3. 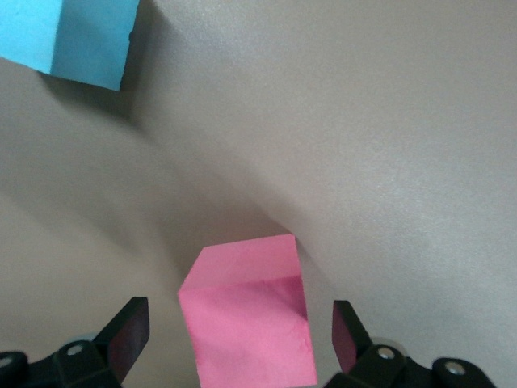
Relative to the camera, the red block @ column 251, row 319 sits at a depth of 0.148 metres.
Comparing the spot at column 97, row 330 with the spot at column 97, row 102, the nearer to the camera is the spot at column 97, row 102.
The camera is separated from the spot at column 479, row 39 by 0.172 metres.
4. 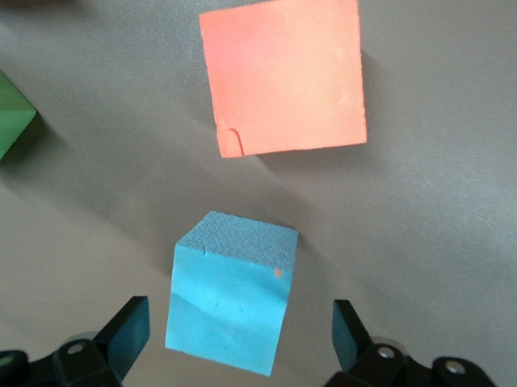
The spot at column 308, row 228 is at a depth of 0.202 metres.
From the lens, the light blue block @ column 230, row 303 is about 0.152 metres away.
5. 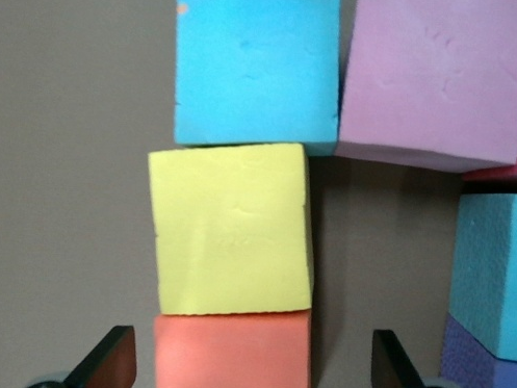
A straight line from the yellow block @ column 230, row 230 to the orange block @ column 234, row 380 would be 0.057 metres long.
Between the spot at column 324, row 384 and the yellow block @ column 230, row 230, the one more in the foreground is the yellow block @ column 230, row 230.
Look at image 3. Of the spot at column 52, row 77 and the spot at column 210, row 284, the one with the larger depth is the spot at column 52, row 77.
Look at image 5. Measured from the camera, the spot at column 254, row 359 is 0.151 metres away.
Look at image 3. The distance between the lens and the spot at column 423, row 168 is 0.188 metres.
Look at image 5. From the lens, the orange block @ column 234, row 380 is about 0.152 metres away.
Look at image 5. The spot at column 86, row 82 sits 0.224 metres from the camera.
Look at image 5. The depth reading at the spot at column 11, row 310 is 0.231 metres.
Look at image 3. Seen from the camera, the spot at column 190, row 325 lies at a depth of 0.151 metres.
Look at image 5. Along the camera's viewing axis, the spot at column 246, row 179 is 0.150 metres out.
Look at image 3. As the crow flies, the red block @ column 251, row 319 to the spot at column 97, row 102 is 0.156 metres.
